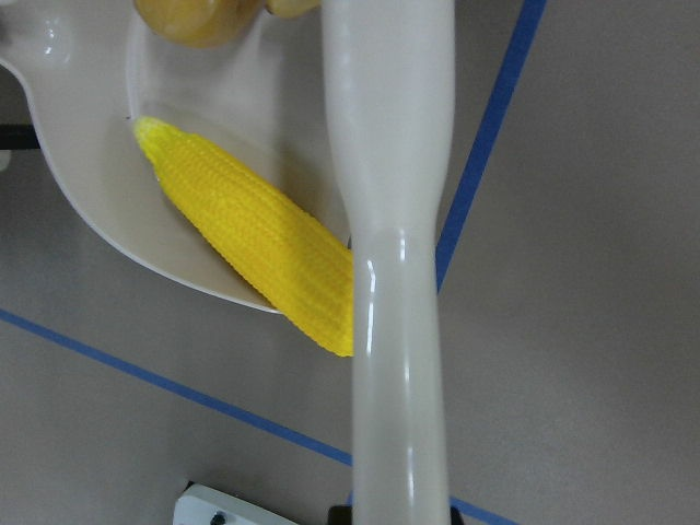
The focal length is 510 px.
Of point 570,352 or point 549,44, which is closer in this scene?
point 549,44

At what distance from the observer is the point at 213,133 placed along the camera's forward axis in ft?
0.984

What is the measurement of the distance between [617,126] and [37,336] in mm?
426

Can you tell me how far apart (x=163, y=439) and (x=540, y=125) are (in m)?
0.351

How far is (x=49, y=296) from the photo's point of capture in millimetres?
382

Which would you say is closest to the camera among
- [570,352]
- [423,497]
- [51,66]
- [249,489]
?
[423,497]

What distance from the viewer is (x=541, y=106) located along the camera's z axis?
249 millimetres

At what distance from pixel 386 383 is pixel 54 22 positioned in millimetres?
251

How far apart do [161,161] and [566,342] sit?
24.7 cm

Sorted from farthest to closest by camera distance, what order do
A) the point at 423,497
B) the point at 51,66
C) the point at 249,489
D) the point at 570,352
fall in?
the point at 249,489 → the point at 570,352 → the point at 51,66 → the point at 423,497

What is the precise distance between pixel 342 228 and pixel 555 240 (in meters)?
0.117

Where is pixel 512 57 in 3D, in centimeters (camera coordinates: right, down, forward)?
(7.8, -9.9, 24.6)

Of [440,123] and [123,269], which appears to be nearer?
[440,123]

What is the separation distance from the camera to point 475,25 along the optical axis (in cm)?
24.6

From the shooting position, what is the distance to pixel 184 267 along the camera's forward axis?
0.285 m

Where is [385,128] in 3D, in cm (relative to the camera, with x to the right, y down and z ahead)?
(0.9, -3.5, 13.5)

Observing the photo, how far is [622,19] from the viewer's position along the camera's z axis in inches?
9.00

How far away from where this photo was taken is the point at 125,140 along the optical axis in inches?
11.94

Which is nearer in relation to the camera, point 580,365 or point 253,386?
point 580,365

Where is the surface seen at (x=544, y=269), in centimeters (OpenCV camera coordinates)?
(10.5, 0.5, 27.5)

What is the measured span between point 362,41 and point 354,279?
0.214 feet

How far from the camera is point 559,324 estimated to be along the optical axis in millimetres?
283

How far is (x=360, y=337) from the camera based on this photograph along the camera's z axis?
13.4cm
